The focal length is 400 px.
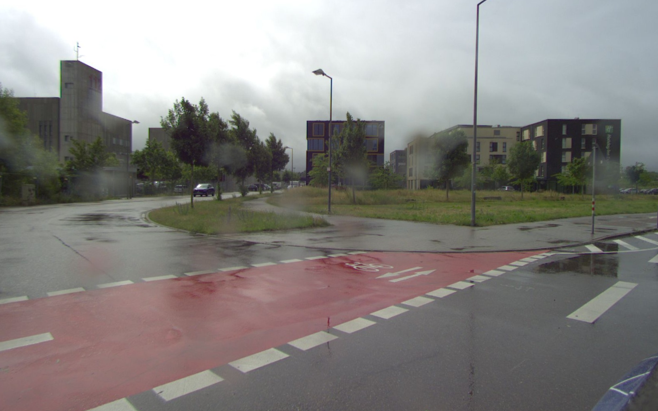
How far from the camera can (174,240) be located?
11173 millimetres

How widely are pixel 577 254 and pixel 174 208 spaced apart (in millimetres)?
18331

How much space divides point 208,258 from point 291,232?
483cm

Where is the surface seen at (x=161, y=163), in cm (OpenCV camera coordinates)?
(-2017, -489, 4672)

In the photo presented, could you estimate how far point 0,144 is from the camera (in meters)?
25.7

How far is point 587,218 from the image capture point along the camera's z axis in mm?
20160

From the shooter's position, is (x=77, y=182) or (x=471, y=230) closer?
(x=471, y=230)

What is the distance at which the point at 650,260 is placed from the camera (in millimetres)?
9305

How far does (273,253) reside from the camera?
9139 mm

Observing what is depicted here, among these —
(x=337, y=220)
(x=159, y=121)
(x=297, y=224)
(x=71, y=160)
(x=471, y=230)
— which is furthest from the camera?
(x=71, y=160)

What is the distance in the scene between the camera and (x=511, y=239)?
12.1 m

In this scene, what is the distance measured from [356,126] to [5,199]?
24945 mm

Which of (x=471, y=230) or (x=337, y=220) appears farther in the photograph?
(x=337, y=220)

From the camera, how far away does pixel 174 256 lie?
28.2 ft

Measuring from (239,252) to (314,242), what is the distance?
8.87 feet

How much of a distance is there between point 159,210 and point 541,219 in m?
18.2

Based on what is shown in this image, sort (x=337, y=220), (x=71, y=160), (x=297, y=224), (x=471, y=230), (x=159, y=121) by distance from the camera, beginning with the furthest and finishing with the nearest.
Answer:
(x=71, y=160)
(x=159, y=121)
(x=337, y=220)
(x=297, y=224)
(x=471, y=230)

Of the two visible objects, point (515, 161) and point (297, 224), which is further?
point (515, 161)

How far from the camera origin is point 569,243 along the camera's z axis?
11879 millimetres

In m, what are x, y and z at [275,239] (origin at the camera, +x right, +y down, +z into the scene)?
(-1.60, 0.96, 11.86)

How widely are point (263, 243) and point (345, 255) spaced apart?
9.32ft

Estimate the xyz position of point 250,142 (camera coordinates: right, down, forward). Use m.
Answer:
(-8.70, -6.70, 43.65)

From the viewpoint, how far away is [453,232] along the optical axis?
44.0ft
